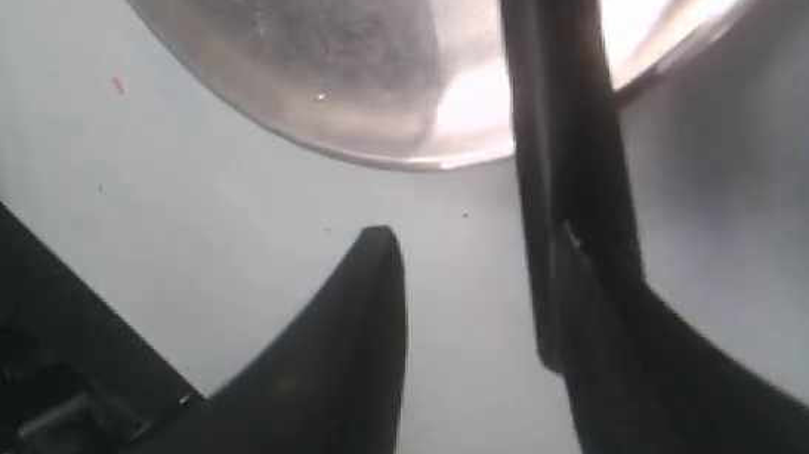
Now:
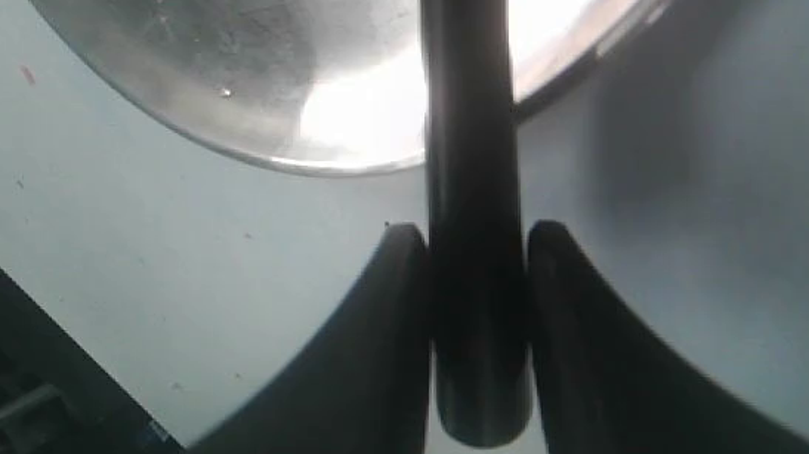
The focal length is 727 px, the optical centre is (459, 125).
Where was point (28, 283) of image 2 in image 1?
[106, 282]
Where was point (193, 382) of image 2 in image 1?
hidden
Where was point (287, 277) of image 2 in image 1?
hidden
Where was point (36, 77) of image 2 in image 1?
[124, 89]
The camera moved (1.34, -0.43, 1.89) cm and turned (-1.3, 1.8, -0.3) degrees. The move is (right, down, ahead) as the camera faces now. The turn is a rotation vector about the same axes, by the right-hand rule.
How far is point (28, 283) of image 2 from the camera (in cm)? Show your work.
In image 1: (106, 282)
Lens distortion: small
Without the rotation = (106, 282) rotated by (1.3, -1.8, 0.3) degrees = (78, 265)
Disparity in x = 78 − 28 = 50 px
Pixels from centre = 78 − 459 = -381 px
Depth = (focal length × move right − pixels from centre × move ahead) ÷ disparity = (727 × 1.34 − (-381) × 1.89) ÷ 50 = (974.18 − (-720.09)) ÷ 50 = 1694.27 ÷ 50 = 33.9 cm
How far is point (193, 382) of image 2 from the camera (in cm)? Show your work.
In image 1: hidden, so can't triangulate
Depth by eye ≈ 27.4 cm
